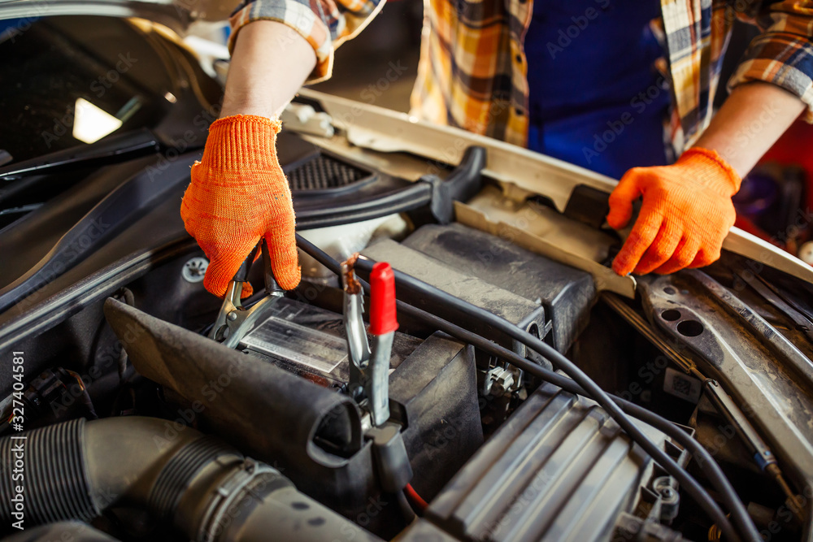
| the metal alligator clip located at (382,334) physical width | 3.4 cm |
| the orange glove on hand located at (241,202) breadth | 9.8 cm |
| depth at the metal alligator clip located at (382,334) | 52.3 cm |
